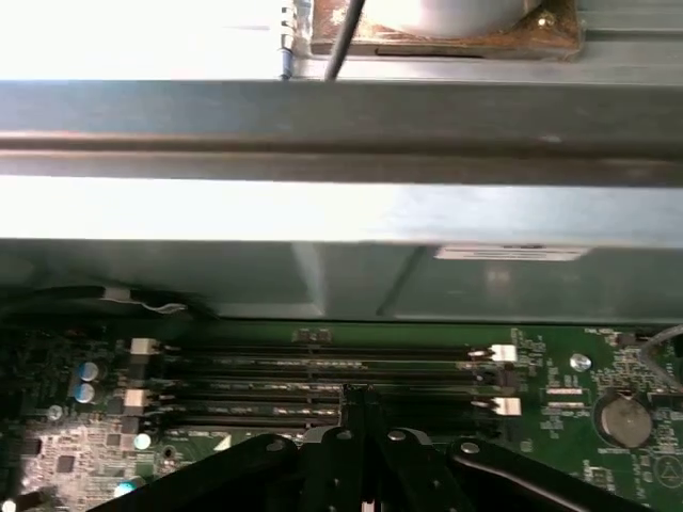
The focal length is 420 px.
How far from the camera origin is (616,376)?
7.33 inches

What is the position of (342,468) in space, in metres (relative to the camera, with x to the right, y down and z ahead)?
(0.001, 0.047, 0.097)

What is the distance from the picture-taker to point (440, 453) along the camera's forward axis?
0.106 m

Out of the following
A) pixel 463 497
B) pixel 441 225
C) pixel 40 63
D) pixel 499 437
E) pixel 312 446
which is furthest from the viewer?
pixel 40 63

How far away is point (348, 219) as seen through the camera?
0.148 feet

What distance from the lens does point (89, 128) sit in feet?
0.152

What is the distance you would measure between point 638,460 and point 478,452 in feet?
0.408

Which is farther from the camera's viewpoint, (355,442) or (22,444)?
(22,444)

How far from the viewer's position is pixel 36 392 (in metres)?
0.186

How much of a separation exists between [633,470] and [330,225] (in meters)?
0.203

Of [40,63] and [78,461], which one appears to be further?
[40,63]

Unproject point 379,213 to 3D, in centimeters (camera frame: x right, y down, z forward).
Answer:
(0.4, -0.5, 4.5)

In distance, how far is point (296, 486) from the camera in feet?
0.324

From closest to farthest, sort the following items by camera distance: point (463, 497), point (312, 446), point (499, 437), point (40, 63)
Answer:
1. point (463, 497)
2. point (312, 446)
3. point (499, 437)
4. point (40, 63)

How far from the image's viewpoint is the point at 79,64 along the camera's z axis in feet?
0.830

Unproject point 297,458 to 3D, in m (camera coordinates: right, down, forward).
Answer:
(-0.010, 0.048, 0.105)

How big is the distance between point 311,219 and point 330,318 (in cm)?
14.3

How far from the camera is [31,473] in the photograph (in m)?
0.177

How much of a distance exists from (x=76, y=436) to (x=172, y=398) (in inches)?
1.79

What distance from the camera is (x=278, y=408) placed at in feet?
0.598

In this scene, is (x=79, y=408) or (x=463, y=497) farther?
(x=79, y=408)

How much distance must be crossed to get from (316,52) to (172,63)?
87 mm

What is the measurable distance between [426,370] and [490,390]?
0.027m
